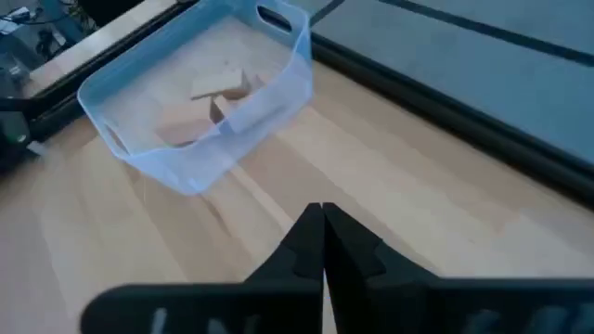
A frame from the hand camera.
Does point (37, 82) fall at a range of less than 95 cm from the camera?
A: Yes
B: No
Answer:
A
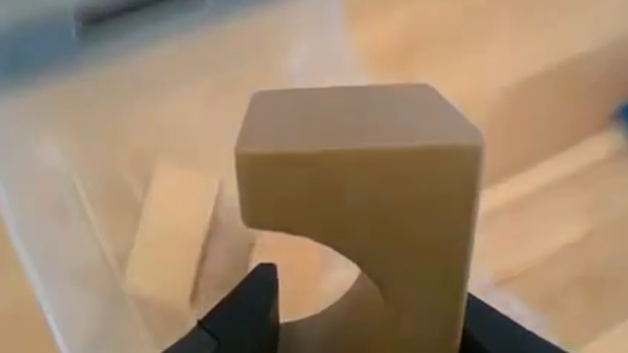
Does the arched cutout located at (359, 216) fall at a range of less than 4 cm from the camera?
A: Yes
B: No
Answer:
B
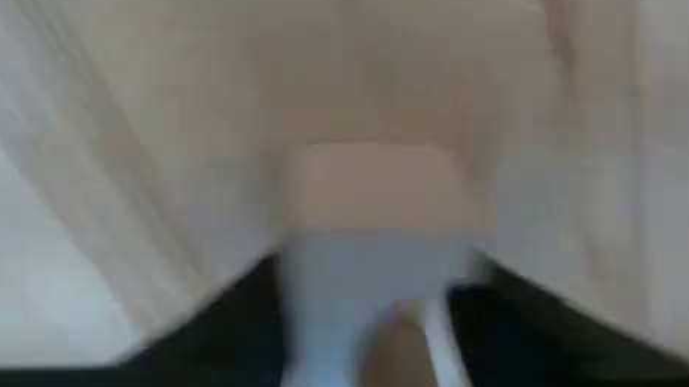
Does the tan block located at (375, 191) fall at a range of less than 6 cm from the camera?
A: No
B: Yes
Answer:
A
